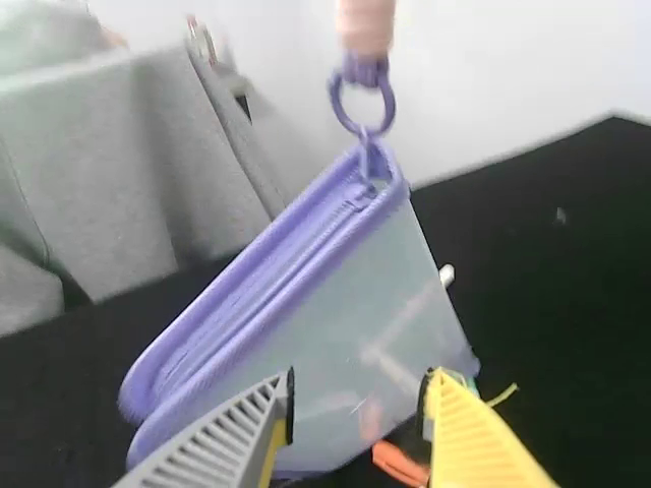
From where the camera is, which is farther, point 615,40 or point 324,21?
point 324,21

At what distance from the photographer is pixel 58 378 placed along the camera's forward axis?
437 millimetres

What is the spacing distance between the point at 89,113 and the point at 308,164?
1.463 m

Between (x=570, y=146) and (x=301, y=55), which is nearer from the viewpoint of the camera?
(x=570, y=146)

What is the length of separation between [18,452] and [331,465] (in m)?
0.266

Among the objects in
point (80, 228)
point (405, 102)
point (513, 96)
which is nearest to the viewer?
point (80, 228)

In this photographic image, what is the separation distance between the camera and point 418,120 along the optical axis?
1.461 m

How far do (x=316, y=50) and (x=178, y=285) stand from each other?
1.463 metres

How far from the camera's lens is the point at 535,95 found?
0.970m

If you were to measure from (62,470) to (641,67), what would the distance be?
3.047 feet

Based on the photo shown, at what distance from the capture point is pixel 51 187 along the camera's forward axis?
2.007ft

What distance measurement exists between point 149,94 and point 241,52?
124.2 cm

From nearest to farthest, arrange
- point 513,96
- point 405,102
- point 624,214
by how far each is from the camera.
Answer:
point 624,214
point 513,96
point 405,102

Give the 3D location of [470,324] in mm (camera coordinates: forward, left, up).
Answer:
(378, -127, -69)

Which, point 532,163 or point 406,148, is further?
point 406,148

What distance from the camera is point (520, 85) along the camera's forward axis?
1.002 m

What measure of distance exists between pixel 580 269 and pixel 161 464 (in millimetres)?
405

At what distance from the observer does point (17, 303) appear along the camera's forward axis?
0.621 m

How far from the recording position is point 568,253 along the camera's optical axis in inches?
16.58

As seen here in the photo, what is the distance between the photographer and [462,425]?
11.1cm

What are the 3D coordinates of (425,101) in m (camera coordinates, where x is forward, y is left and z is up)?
(1.385, -0.333, 0.414)

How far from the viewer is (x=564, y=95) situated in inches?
35.43

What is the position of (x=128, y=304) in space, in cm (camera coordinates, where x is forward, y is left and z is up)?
(49.8, 19.9, -6.9)
